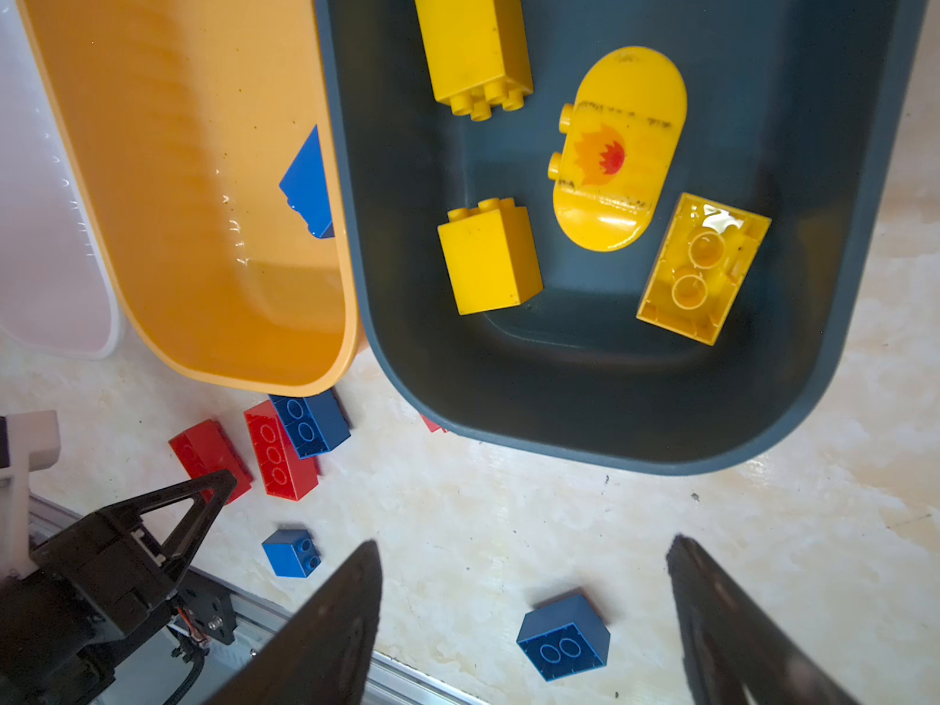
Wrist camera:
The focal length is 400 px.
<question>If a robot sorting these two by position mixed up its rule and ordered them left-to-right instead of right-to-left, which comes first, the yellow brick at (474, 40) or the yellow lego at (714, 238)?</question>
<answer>The yellow brick.</answer>
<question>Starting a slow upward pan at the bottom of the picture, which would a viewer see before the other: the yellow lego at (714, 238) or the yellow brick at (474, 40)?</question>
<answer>The yellow lego.</answer>
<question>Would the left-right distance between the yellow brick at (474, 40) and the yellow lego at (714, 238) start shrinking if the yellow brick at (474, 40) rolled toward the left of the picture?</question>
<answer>No.</answer>
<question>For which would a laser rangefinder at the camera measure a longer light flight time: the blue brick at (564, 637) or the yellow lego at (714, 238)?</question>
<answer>The blue brick.</answer>
